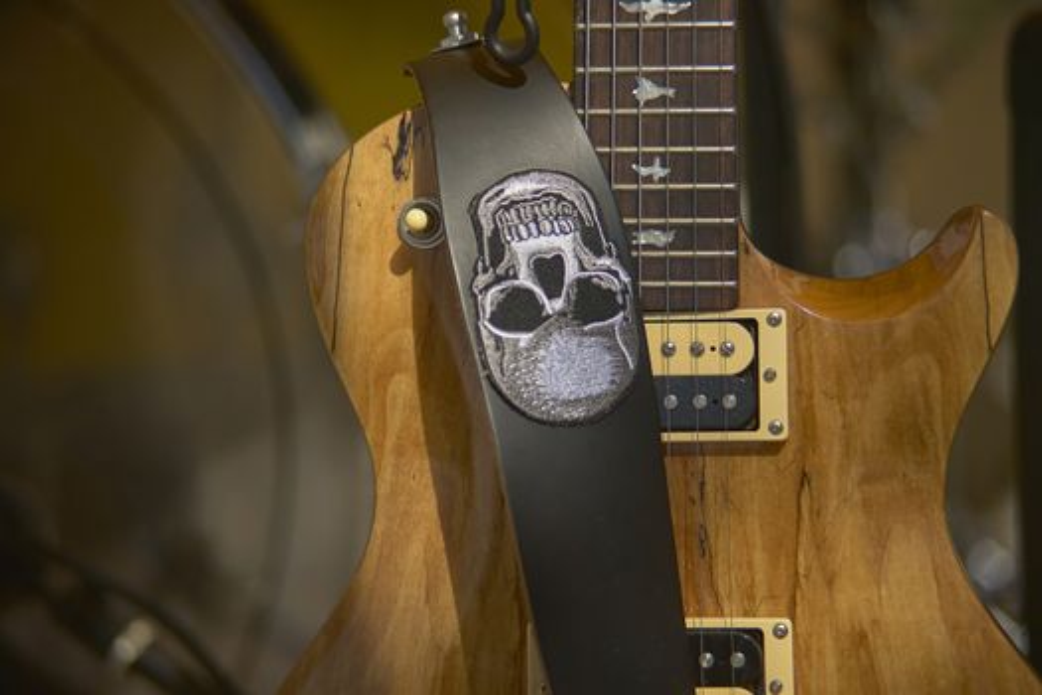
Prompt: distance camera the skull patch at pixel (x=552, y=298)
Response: Around 713 millimeters.

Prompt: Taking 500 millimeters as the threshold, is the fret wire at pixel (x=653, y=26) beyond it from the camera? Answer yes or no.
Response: Yes.

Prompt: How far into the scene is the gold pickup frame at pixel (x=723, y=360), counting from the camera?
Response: Around 766 millimeters.

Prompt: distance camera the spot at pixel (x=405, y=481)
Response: Around 759 millimeters.

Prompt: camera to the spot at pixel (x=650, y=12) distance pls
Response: Around 779 millimeters.

